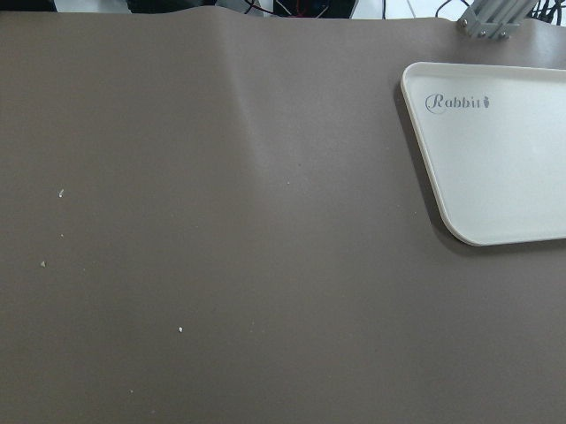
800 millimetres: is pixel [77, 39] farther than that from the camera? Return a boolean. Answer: False
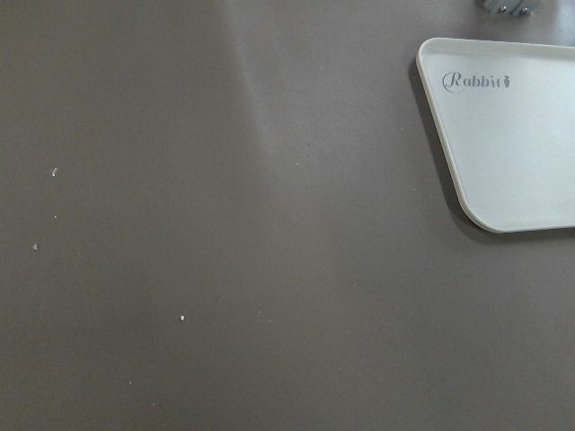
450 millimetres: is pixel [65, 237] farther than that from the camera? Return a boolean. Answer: False
